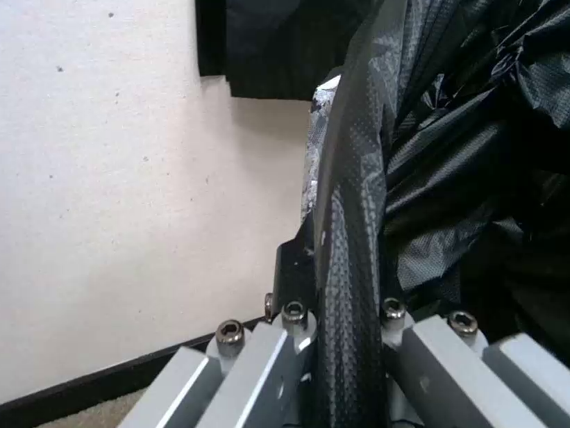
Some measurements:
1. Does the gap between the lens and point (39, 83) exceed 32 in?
No
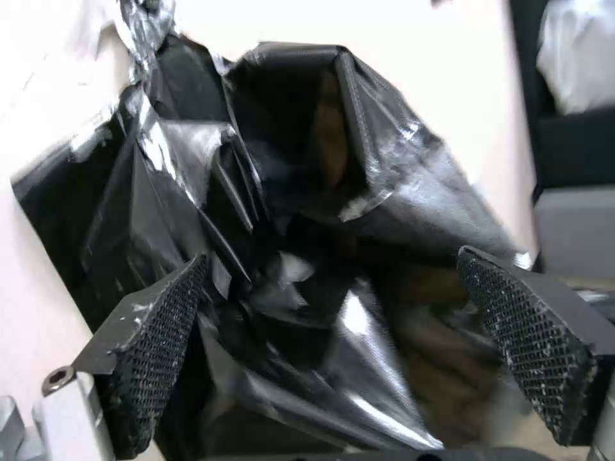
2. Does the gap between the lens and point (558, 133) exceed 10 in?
Yes
